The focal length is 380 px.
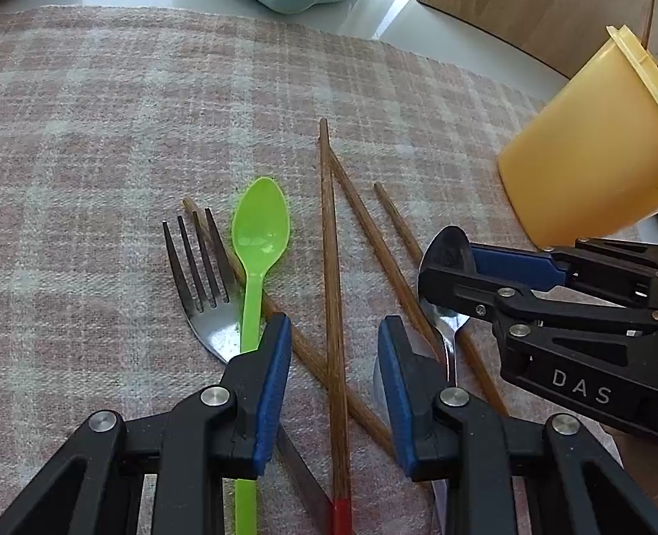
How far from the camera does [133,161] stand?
5.89 inches

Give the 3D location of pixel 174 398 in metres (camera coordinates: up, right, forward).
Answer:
(-0.050, -0.058, 0.127)

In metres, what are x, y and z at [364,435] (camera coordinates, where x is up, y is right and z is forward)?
(-0.072, 0.015, 0.150)

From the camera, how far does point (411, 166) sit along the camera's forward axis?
21.4 centimetres

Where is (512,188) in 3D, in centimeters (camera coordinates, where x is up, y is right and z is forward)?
(5.3, 12.9, 23.6)

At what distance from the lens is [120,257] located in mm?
135

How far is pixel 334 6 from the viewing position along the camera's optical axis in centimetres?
25.7

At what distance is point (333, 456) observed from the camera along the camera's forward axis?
0.140m

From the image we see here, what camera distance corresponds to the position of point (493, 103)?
287 mm

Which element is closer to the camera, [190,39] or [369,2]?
[190,39]

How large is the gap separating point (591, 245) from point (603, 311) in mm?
73

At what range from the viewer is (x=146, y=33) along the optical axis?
175 mm

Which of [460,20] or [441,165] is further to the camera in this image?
[460,20]

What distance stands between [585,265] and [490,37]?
0.362m

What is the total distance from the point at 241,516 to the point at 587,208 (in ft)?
0.787

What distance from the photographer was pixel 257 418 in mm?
77

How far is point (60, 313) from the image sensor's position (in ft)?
0.386

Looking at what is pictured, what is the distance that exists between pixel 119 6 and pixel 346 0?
0.192m

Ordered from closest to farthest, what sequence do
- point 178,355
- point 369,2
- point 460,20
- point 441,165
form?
point 178,355 → point 441,165 → point 369,2 → point 460,20

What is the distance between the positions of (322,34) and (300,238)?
0.165 meters

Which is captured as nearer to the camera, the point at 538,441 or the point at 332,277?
the point at 538,441

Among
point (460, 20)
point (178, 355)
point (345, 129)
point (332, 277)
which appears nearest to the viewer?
point (178, 355)

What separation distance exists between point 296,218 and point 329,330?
0.054 metres
